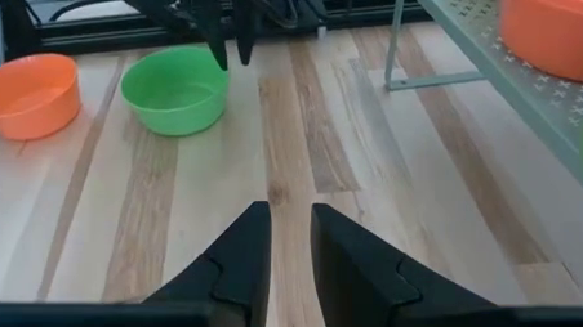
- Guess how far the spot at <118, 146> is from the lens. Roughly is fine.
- 17 in
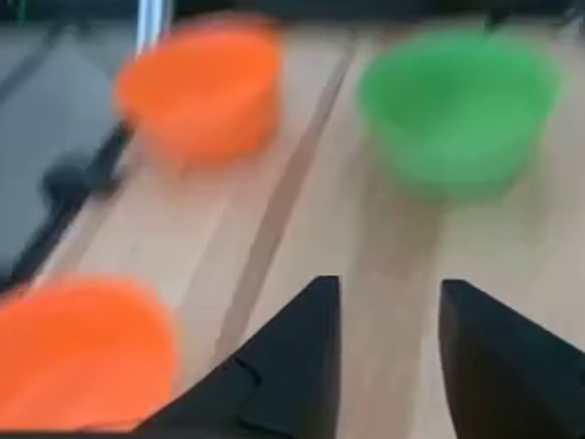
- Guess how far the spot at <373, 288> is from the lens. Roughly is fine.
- 13 in
